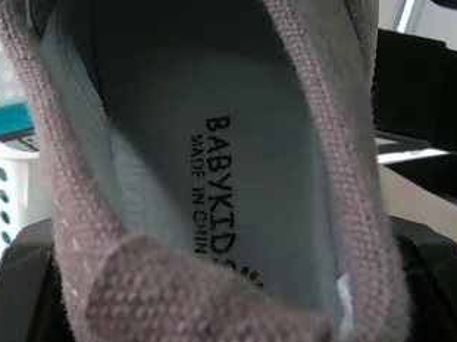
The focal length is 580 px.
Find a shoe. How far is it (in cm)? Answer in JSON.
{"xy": [272, 242], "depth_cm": 10.8}
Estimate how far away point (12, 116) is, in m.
0.433
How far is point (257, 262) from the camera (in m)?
0.109
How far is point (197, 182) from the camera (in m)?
0.111
